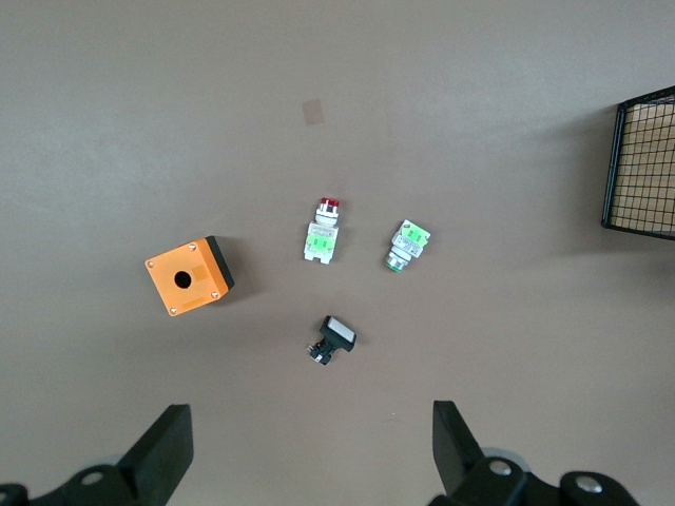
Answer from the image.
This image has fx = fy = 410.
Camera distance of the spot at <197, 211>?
0.549 meters.
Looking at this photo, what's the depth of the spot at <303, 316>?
0.573 meters.
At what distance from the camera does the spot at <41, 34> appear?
0.511 meters.
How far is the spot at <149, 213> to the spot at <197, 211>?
0.067 meters.
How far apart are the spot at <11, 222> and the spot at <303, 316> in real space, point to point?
0.423 meters.
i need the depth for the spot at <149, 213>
0.551 meters.
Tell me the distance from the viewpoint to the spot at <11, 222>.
0.559 meters.
